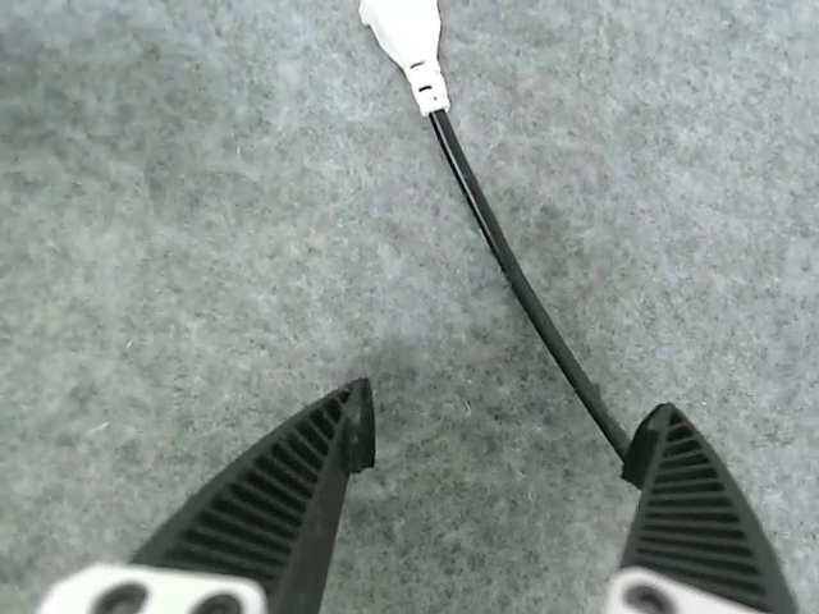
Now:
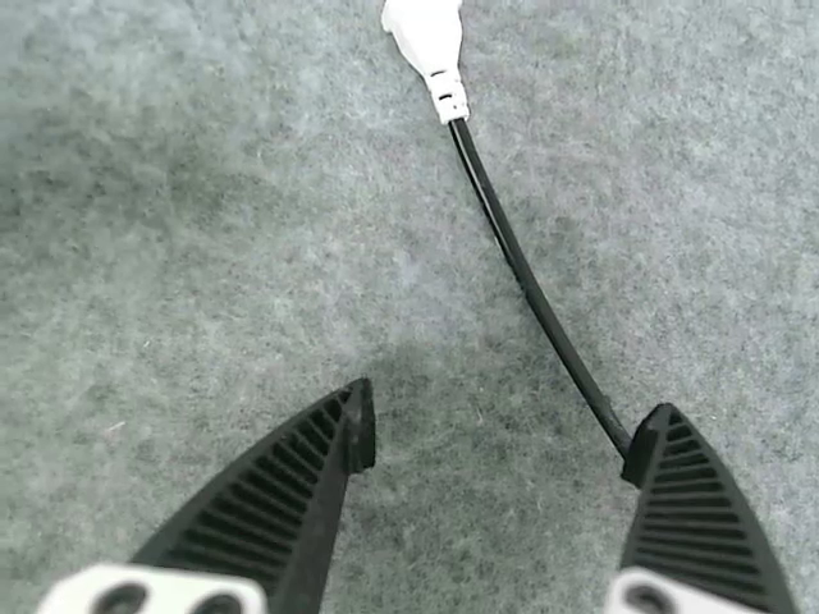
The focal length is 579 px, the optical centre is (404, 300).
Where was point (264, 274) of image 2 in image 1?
[246, 271]
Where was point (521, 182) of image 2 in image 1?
[504, 172]
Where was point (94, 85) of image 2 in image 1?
[69, 84]
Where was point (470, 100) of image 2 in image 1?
[451, 90]
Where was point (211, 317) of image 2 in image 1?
[194, 316]
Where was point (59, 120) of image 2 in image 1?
[34, 120]
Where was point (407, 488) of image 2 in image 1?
[396, 481]
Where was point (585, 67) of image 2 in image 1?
[567, 54]
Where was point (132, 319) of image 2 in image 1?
[113, 319]
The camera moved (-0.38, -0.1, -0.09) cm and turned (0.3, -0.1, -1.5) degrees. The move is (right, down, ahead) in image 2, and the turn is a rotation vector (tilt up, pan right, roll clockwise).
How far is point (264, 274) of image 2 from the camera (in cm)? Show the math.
In image 1: (246, 271)
Lens distortion: small
Corrected for the turn = (246, 271) rotated by (-0.3, 0.1, 1.5) degrees = (248, 270)
Shift in x = 248 - 264 = -16 px
Pixels from centre = 248 - 404 = -156 px
Depth = (focal length * move right - pixels from centre * move ahead) / shift = (579 * (-0.38) - (-156) * (-0.09)) / (-16) = (-220.02 - 14.04) / (-16) = -234.06 / (-16) = 14.6 cm
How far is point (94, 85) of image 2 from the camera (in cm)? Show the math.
In image 1: (69, 84)
Lens distortion: small
Corrected for the turn = (69, 84) rotated by (-0.3, 0.1, 1.5) degrees = (77, 79)
Shift in x = 77 - 94 = -17 px
Pixels from centre = 77 - 404 = -327 px
Depth = (focal length * move right - pixels from centre * move ahead) / shift = (579 * (-0.38) - (-327) * (-0.09)) / (-17) = (-220.02 - 29.43) / (-17) = -249.45 / (-17) = 14.7 cm
